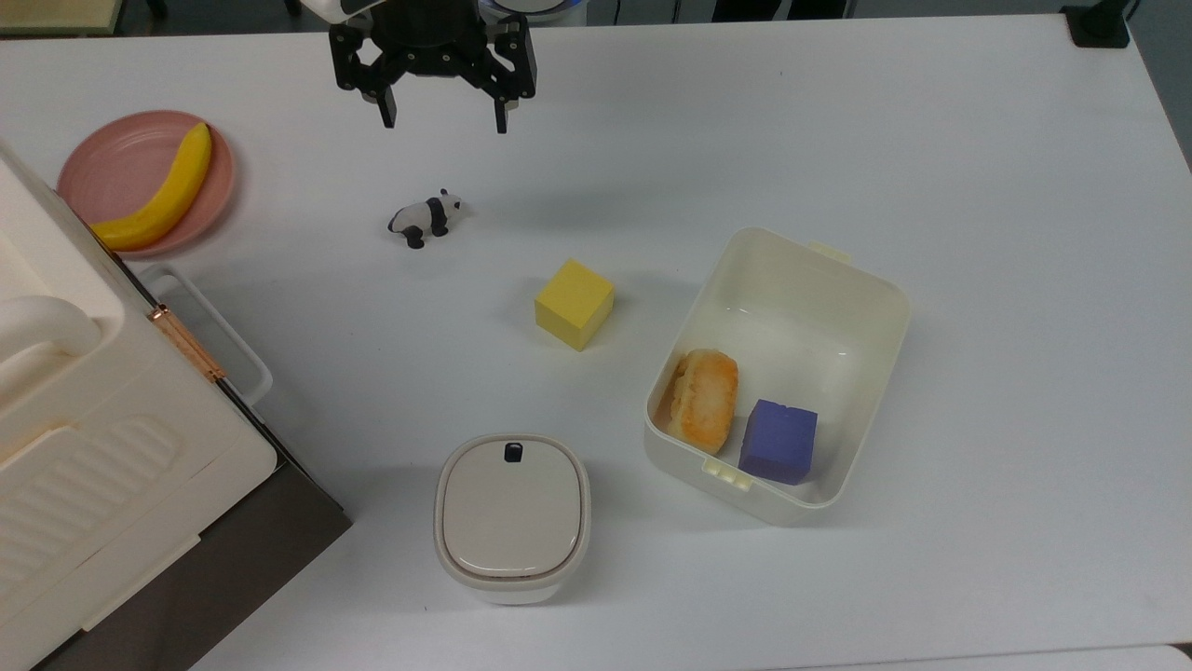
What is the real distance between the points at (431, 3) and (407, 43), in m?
0.039
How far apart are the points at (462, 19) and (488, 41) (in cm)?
4.2
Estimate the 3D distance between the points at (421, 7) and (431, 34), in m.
0.022
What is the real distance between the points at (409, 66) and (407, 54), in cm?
1.1
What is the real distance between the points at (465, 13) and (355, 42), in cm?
9.8
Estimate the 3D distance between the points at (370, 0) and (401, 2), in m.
0.035
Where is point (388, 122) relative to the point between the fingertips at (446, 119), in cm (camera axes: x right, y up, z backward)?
-4.5, -0.5, 1.1
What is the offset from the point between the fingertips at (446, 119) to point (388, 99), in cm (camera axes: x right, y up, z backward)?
-4.2, 1.1, 2.2
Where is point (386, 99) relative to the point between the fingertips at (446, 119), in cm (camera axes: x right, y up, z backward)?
-4.3, 1.0, 2.6
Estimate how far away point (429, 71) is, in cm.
62.1
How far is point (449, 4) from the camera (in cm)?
54.3
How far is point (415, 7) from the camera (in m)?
0.534
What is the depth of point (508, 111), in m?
0.662
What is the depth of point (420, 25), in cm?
54.8
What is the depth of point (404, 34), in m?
0.555
